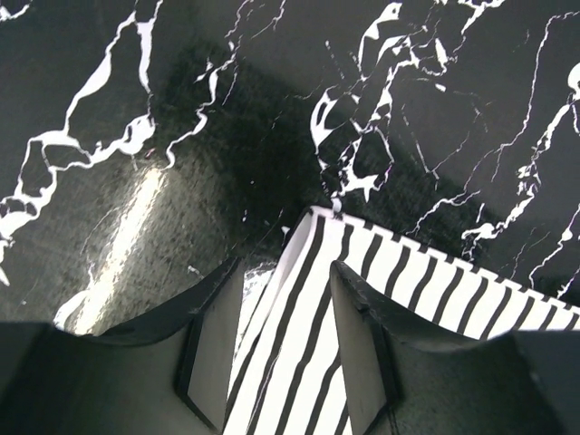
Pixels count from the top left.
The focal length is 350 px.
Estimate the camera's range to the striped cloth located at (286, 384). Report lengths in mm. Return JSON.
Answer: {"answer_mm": 207}
